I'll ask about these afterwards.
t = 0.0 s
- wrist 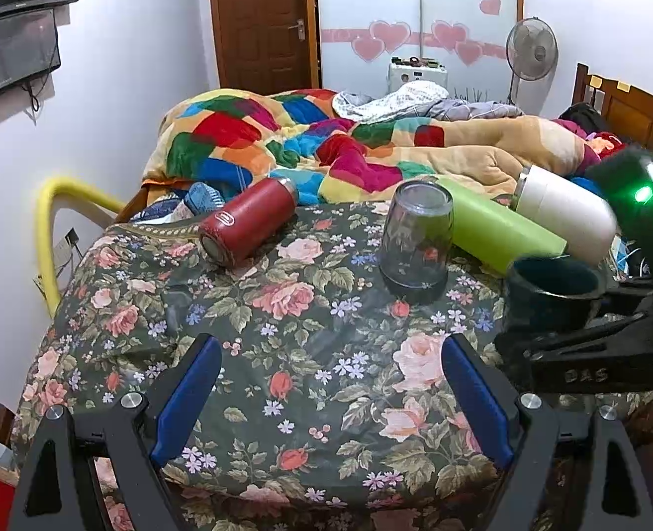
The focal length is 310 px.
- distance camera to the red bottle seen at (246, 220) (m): 0.31
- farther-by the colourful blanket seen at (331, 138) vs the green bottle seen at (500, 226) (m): 0.45
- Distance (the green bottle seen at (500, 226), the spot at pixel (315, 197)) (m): 0.39
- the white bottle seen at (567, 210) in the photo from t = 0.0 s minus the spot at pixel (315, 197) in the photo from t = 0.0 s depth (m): -0.33
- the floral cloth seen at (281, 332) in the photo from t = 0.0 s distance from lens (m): 0.26
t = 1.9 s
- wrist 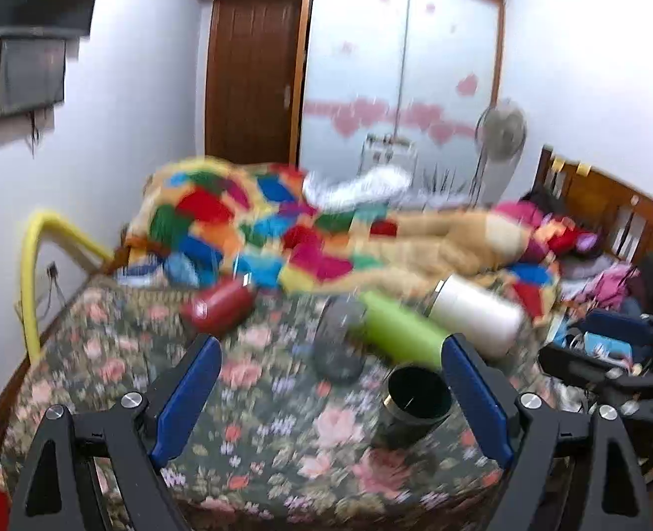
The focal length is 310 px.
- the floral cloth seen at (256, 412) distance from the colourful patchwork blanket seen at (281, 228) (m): 0.65
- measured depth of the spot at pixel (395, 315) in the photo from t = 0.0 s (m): 0.26
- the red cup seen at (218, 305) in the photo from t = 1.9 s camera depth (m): 0.40
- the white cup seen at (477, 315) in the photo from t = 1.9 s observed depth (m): 0.38
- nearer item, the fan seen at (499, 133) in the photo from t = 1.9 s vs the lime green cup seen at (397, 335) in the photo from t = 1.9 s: lime green cup
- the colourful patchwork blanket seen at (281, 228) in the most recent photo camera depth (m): 0.90
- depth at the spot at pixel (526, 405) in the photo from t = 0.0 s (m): 0.06
